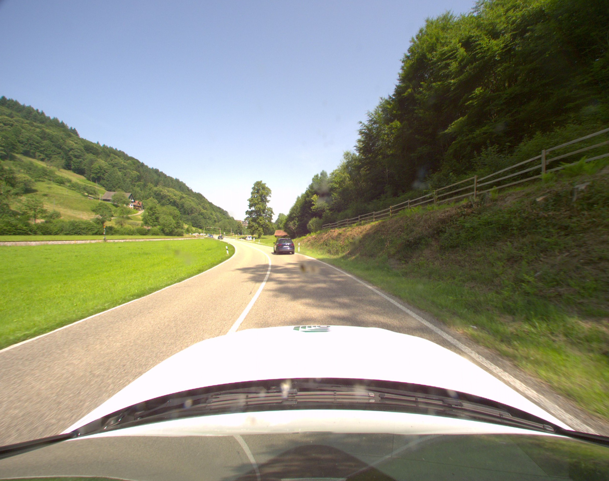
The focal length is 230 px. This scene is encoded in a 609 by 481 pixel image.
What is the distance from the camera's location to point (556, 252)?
187 inches

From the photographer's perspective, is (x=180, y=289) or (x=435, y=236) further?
(x=435, y=236)

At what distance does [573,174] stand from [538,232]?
274 centimetres

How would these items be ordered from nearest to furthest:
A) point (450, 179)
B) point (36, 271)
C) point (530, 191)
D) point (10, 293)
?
point (530, 191) < point (10, 293) < point (450, 179) < point (36, 271)

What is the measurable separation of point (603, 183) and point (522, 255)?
6.74 feet

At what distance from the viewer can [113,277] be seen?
17395 millimetres

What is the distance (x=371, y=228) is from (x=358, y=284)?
11852 mm

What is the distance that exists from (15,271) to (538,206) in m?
31.6

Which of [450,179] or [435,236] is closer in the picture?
[435,236]

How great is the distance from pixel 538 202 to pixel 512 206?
1.85 feet

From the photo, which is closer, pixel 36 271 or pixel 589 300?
pixel 589 300

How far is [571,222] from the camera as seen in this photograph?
16.1ft

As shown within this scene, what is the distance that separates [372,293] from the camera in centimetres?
630

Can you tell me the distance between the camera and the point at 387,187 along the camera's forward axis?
26.4 metres

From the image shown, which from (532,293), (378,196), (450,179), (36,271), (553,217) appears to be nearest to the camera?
(532,293)

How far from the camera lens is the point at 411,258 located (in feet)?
32.8

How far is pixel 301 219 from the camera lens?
53601 millimetres

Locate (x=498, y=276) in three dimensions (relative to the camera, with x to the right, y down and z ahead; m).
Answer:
(4.59, 0.88, 5.51)

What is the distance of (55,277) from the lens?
16.7 m

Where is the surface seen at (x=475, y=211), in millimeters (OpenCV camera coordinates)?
(5961, -981, 8130)

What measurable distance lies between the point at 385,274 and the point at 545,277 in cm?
471

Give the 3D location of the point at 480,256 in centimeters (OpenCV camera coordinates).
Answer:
(497, 50, 659)

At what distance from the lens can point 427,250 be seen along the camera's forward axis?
9.66 m
